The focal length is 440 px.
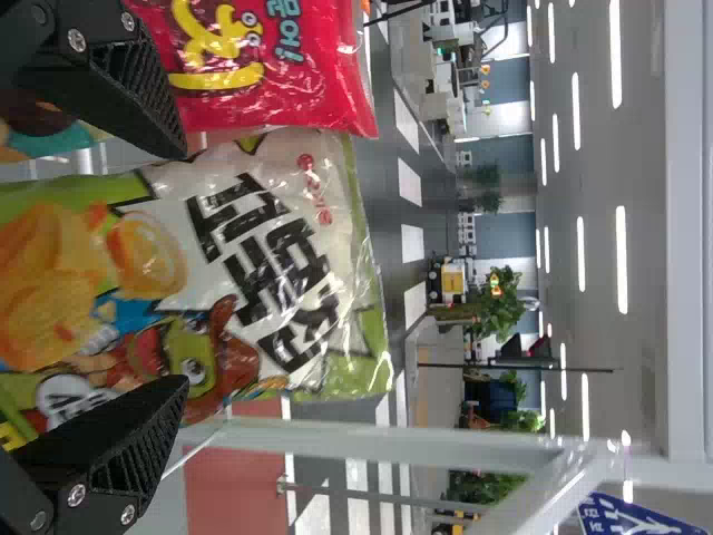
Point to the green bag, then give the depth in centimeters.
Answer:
[222,279], 22.2 centimeters

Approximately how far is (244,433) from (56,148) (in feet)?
0.608

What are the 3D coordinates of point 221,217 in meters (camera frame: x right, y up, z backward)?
(-0.072, 0.024, -0.224)

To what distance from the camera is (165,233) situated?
0.712 feet

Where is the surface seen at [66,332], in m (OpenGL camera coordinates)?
(-0.138, -0.032, -0.204)

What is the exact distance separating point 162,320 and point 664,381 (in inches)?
9.59

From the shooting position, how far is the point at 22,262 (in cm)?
20.2

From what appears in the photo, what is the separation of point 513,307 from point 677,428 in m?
7.475

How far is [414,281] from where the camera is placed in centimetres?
648.5

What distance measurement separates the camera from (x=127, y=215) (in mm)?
213

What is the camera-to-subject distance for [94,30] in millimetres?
105

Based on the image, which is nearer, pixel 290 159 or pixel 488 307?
pixel 290 159

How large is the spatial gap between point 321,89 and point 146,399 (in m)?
0.163

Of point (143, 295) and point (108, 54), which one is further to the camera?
point (143, 295)

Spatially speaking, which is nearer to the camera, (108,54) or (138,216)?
(108,54)

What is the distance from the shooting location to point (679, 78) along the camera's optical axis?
191 mm

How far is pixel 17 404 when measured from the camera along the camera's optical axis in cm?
20.2

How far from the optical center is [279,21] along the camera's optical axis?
207 millimetres
